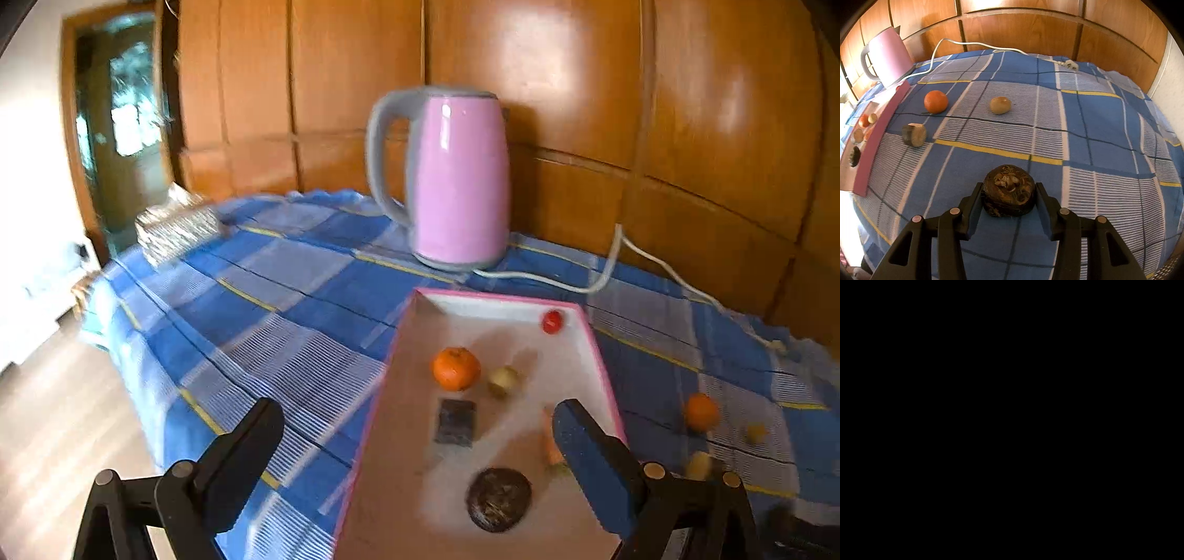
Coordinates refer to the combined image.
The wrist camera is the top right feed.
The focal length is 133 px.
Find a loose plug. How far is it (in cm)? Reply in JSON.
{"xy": [1071, 64], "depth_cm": 24.9}
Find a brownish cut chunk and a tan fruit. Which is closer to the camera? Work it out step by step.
Brownish cut chunk: at (914, 134), depth ≈ 13.5 cm
Tan fruit: at (1000, 105), depth ≈ 17.1 cm
Depths: 13.5 < 17.1
Answer: brownish cut chunk
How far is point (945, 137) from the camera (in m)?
0.163
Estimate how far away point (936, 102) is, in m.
0.170
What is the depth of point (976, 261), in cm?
8.3
